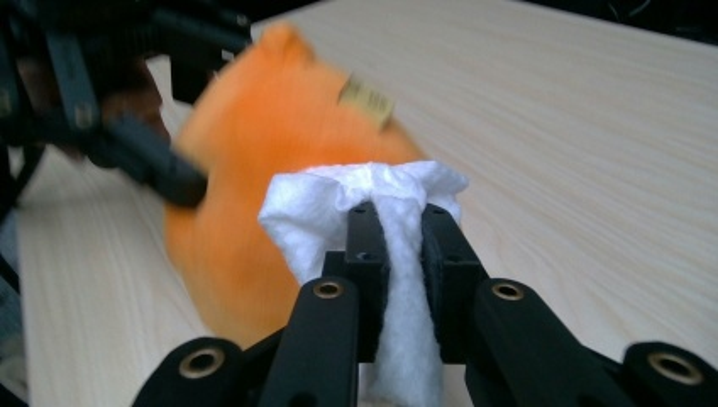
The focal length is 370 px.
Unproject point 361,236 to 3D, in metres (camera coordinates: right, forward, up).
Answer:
(0.001, 0.082, -0.007)

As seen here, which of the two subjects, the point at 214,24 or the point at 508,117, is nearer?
the point at 214,24

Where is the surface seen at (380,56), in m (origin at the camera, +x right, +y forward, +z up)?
(0.025, 0.418, 0.166)

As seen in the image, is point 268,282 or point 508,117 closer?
point 268,282

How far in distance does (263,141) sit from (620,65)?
0.39 metres

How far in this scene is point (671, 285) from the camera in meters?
0.19

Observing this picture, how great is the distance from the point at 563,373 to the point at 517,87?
0.35m

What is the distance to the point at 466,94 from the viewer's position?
34.4 centimetres

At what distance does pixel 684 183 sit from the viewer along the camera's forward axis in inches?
9.45

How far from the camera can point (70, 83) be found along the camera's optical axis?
137mm

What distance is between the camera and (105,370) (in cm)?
18.9

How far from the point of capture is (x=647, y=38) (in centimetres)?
38.7

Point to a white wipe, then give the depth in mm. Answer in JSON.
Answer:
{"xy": [393, 211], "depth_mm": 95}

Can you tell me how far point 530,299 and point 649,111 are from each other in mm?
327

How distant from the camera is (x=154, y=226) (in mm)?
259

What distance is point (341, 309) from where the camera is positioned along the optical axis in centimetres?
6.3

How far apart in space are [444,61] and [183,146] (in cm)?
33.7

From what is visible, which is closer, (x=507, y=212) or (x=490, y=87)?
(x=507, y=212)
